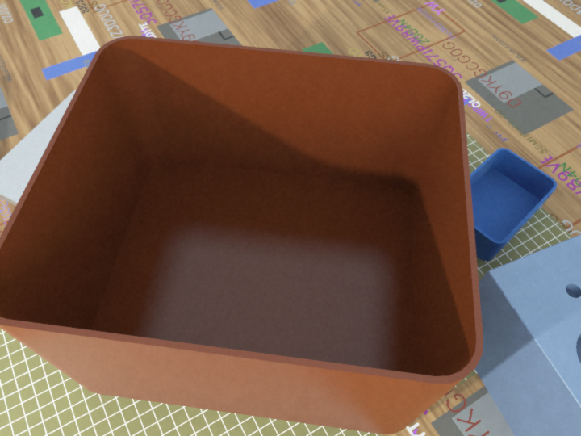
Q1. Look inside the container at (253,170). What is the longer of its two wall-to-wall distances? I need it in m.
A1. 0.21

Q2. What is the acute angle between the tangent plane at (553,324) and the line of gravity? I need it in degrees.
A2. 90

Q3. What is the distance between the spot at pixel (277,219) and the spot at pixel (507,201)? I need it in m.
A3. 0.18

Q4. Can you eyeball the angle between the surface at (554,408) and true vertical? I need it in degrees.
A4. 0

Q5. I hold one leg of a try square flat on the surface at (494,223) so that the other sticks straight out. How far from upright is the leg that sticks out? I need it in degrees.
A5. 0

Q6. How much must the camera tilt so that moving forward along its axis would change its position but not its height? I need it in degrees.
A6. 58

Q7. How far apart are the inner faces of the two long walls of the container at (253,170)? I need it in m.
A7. 0.18

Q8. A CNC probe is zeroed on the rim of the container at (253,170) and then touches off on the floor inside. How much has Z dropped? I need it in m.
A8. 0.12

